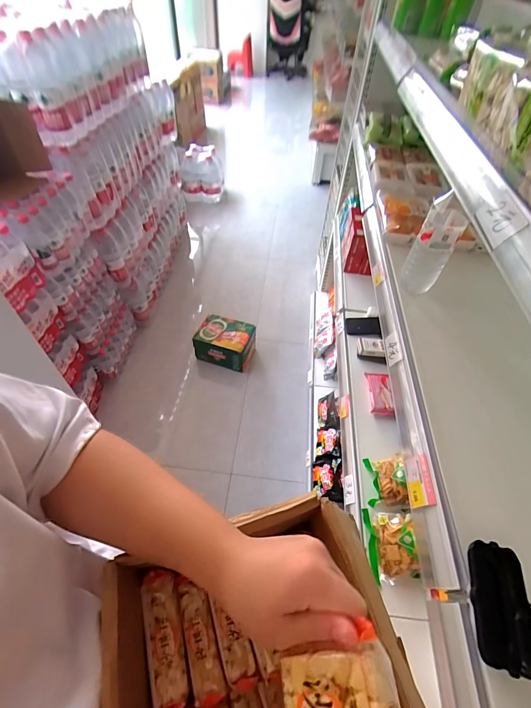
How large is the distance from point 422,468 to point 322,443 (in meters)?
0.92

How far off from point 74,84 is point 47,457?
1.28 metres

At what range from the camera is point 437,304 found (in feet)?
2.12

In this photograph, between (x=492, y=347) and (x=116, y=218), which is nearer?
(x=492, y=347)

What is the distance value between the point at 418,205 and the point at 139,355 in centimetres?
152.0

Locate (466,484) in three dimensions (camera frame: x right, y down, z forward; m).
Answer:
(0.367, 0.238, 0.619)

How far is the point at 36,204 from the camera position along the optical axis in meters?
1.09

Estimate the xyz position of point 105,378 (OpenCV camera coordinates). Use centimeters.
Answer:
(-77.0, 11.8, 163.2)

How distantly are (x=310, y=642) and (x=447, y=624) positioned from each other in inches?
9.14

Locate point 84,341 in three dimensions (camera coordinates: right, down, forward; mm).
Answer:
(-777, -56, 1449)

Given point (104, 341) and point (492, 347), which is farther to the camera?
point (104, 341)

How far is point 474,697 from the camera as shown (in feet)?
1.09

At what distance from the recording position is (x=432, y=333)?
2.118 feet

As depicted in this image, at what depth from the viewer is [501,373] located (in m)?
0.60

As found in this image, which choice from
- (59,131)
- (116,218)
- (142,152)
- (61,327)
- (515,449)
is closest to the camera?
(515,449)

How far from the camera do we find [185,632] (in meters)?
0.37

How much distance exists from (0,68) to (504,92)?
1.35 metres

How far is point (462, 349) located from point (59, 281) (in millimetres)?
1336

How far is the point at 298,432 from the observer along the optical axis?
1.53 m

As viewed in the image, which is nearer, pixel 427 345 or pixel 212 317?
pixel 427 345

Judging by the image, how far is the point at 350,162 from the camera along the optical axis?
151.0 centimetres

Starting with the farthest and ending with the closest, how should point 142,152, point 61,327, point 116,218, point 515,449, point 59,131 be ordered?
point 142,152, point 116,218, point 61,327, point 59,131, point 515,449

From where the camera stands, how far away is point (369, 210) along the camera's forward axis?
0.91 m
